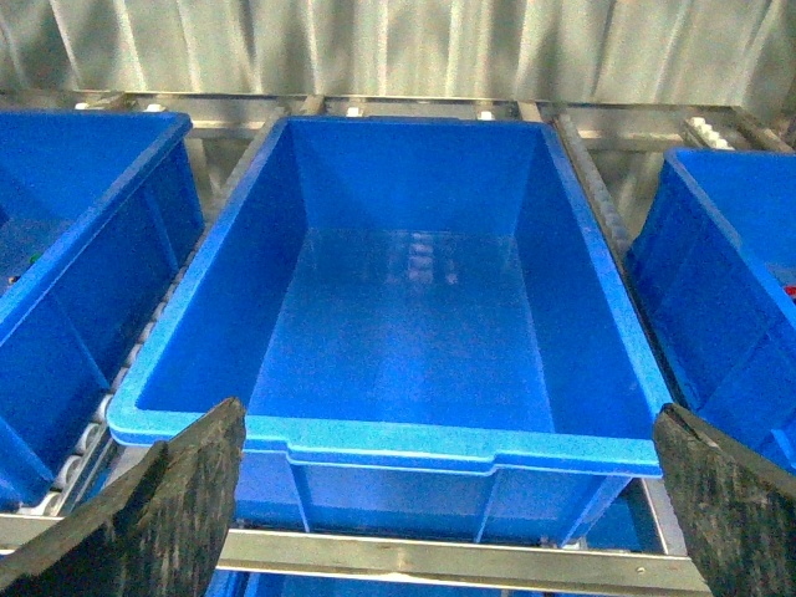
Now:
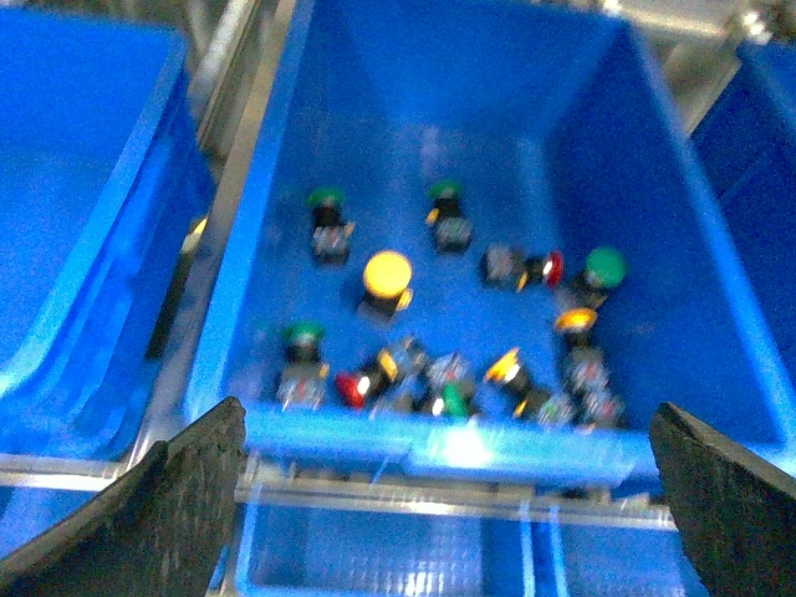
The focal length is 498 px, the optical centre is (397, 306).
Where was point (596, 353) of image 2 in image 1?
hidden
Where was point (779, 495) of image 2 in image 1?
on the gripper
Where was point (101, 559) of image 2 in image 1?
on the gripper
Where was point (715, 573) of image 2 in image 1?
on the gripper
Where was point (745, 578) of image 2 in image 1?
on the gripper
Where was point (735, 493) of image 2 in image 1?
on the gripper
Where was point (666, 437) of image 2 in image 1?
on the gripper
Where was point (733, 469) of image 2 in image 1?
on the gripper
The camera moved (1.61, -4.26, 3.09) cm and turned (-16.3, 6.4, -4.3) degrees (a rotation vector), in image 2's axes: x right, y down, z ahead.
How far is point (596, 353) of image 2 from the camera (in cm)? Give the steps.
Match in image 1: hidden, so can't triangulate
Depth ~ 45.2 cm
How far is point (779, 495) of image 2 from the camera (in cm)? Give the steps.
Match in image 1: it moves with the camera, so can't triangulate
Depth ~ 7.2 cm
